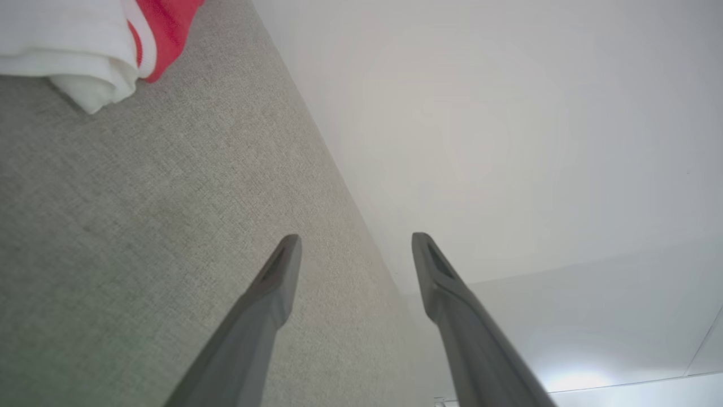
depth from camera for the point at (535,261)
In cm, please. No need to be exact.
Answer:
About 71 cm from the camera.
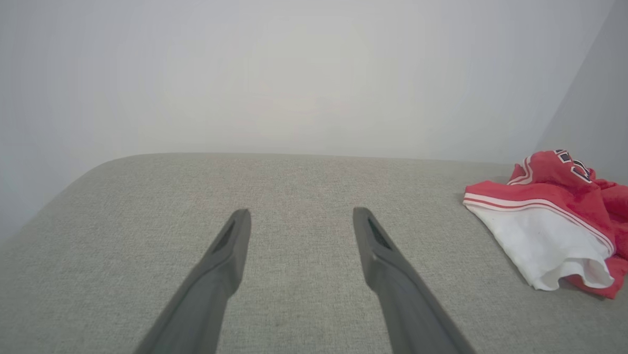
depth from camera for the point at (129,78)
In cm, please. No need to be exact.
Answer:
About 51 cm from the camera.
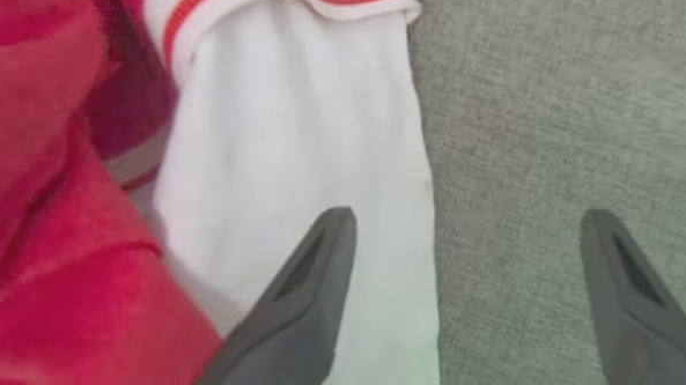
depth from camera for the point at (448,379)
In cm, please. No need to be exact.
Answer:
About 14 cm from the camera.
